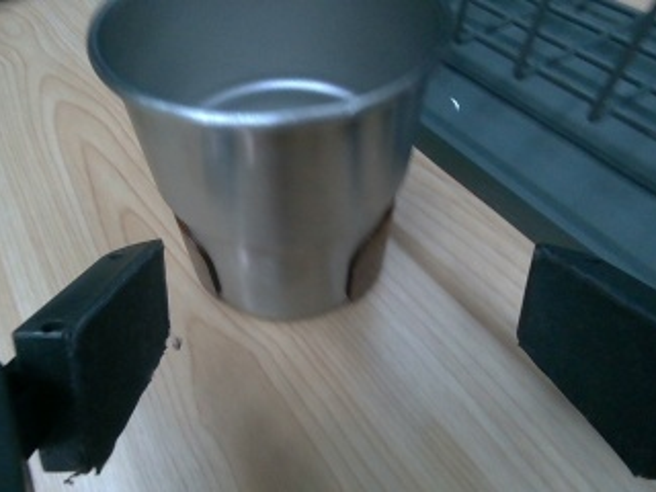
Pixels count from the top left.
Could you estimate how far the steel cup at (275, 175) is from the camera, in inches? 3.4
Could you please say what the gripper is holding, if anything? It isn't holding anything
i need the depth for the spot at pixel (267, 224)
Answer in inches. 3.9
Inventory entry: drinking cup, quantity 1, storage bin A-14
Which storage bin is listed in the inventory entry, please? Bin A-14
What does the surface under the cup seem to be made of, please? Wood or wood laminate
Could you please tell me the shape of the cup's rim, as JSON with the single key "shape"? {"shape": "round"}
